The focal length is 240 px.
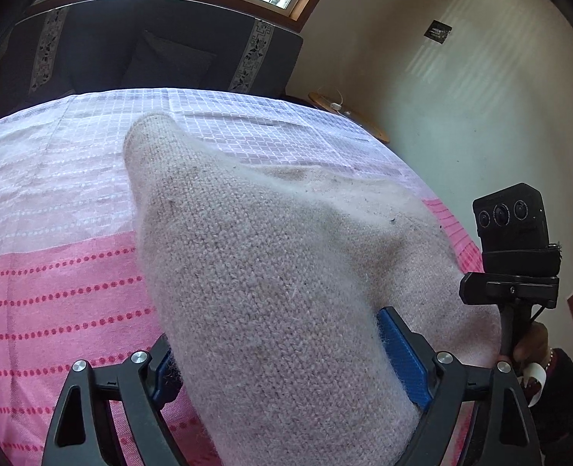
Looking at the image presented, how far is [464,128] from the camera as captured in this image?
100.9 cm

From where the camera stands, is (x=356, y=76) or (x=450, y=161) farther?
(x=356, y=76)

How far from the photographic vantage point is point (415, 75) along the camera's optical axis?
1.134 m

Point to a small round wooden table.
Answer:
[352,114]

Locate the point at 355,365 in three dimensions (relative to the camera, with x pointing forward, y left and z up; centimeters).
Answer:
(6.0, -2.0, -3.9)

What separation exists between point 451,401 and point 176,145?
0.464 ft

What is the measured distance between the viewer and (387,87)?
1298 millimetres

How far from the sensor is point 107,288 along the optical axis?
95 mm

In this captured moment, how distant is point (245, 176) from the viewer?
0.092 meters

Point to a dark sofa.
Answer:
[157,45]

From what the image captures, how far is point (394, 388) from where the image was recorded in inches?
2.36

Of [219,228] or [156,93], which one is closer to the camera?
[219,228]

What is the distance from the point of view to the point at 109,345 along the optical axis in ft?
0.256

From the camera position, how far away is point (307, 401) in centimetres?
5.1

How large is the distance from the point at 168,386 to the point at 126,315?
0.161ft

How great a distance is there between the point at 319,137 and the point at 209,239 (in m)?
0.337

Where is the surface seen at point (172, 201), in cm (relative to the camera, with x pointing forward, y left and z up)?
(7.7, 4.1, 1.2)

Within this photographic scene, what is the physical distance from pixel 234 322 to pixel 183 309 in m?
0.018

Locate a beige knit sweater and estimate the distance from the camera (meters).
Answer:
[275,275], 0.069 meters

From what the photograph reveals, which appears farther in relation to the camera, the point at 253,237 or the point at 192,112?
the point at 192,112
